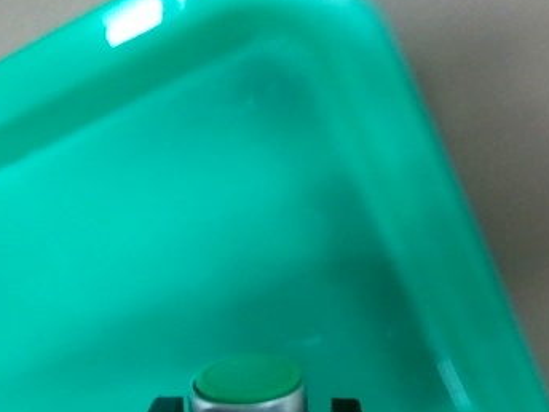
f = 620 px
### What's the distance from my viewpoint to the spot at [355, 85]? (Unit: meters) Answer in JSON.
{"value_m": 0.170}

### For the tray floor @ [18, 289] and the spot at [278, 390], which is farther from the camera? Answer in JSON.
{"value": "tray floor @ [18, 289]"}

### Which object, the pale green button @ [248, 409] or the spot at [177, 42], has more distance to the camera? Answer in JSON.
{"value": "spot at [177, 42]"}

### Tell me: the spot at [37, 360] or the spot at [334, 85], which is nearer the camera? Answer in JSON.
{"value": "spot at [334, 85]"}

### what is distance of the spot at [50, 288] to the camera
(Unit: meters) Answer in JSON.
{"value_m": 0.212}

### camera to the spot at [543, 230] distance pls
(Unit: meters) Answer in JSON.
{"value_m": 0.193}

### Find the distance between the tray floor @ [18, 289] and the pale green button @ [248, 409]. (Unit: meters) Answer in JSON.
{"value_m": 0.115}

